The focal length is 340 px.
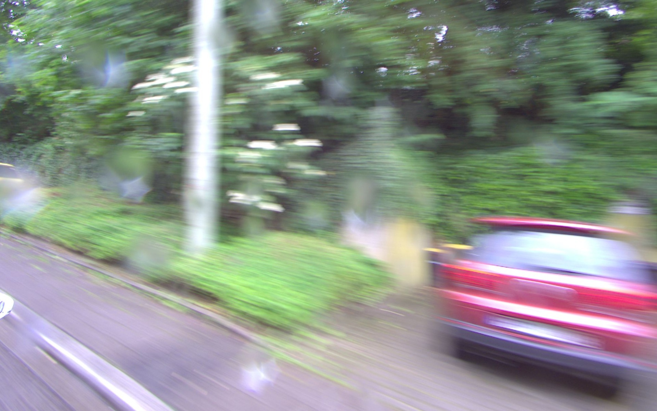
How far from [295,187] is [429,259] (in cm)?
440

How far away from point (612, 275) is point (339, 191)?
4.49 m

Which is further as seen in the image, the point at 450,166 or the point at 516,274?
the point at 450,166

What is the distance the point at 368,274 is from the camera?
17.4 feet

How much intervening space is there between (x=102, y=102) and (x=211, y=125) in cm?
266

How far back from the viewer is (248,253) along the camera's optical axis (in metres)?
4.64

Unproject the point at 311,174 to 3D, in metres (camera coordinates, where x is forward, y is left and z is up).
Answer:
(5.69, 0.32, 0.65)

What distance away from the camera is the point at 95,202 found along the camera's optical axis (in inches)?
311

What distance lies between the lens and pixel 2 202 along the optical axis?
27.0 feet

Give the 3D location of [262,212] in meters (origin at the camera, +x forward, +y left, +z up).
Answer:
(5.19, 1.03, 0.04)

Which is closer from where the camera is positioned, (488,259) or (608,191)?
(488,259)

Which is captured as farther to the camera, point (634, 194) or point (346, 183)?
point (634, 194)

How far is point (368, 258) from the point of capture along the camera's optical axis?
616 centimetres

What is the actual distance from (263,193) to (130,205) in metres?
4.93

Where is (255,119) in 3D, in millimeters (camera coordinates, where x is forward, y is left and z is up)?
(5633, 1244, 1530)

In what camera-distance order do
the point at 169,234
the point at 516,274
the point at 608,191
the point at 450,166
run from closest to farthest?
the point at 516,274
the point at 169,234
the point at 608,191
the point at 450,166

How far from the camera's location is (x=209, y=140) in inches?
185

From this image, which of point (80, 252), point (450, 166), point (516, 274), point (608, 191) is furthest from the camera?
point (450, 166)

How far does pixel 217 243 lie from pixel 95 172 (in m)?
8.83

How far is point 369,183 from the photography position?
616cm

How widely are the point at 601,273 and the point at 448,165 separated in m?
6.20

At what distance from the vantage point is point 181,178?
215 inches

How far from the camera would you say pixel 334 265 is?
4553 millimetres
